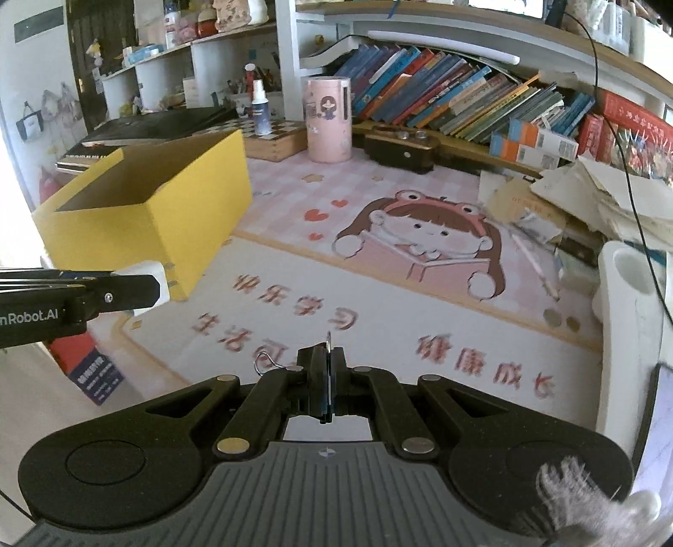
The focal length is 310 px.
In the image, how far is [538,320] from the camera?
27.2 centimetres

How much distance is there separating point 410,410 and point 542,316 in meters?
0.29

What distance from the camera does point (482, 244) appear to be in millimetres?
368

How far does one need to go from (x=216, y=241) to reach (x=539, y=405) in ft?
1.27

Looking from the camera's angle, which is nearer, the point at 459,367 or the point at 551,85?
the point at 459,367

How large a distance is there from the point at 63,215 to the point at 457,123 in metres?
0.71

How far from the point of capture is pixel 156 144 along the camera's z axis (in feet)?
1.33

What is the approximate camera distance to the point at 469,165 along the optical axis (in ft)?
1.84

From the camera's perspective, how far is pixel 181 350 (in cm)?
26.5

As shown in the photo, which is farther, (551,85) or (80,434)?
(551,85)

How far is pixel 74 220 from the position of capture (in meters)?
0.25

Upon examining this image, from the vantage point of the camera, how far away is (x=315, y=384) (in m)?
0.10

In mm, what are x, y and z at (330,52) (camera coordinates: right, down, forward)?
(11, -501, 561)

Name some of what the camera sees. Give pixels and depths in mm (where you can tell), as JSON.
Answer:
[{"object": "wire ring", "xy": [264, 362]}, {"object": "box", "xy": [189, 218], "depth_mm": 301}, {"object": "charger", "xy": [144, 269], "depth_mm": 165}]

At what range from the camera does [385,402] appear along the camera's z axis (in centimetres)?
7.4

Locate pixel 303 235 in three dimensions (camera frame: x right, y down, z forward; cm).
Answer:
(-2.8, -5.6, 39.2)

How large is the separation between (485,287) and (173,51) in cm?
114.9

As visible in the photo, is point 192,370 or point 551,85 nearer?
point 192,370
